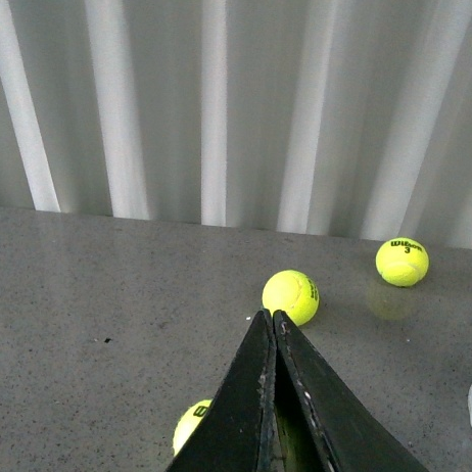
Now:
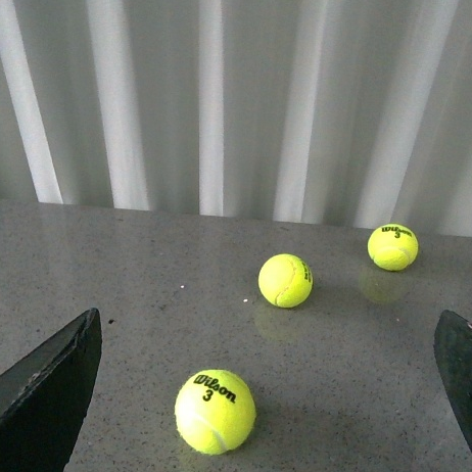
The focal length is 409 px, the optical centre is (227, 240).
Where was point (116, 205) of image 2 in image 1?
[115, 214]
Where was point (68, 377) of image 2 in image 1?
on the gripper
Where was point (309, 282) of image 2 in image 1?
[315, 300]
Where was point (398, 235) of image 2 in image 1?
[408, 250]
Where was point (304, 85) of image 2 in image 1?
[311, 92]
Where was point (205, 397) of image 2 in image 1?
hidden
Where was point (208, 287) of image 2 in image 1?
[210, 303]
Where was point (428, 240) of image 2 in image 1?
[438, 253]
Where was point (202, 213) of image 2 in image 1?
[204, 222]
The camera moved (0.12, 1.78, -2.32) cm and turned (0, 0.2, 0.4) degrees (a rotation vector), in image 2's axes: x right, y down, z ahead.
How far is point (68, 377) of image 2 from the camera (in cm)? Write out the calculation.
Match in image 1: it moves with the camera, so can't triangulate
Estimated depth ≈ 8.1 cm
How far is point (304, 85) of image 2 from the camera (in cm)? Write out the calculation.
Match in image 1: (311, 92)
Lens distortion: small
Without the rotation = (311, 92) rotated by (0, -0.2, -0.4) degrees = (308, 92)
Disparity in y = 92 - 85 = 7 px, too small to triangulate
Estimated depth ≈ 59.0 cm
